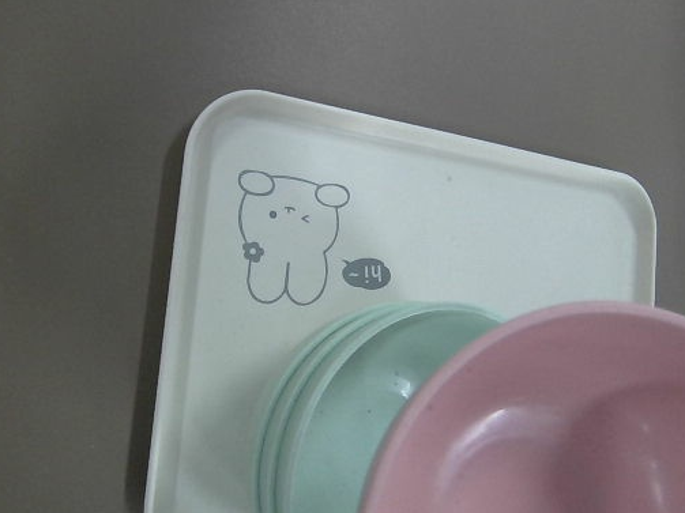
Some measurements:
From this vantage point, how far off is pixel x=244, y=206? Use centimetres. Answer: 30.0 cm
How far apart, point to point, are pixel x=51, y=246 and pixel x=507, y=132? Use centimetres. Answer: 25.8 cm
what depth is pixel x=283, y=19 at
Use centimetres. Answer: 31.3 cm
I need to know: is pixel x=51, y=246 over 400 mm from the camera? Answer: no
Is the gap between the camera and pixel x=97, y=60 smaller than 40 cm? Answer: yes
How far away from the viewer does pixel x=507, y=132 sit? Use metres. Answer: 0.378 m
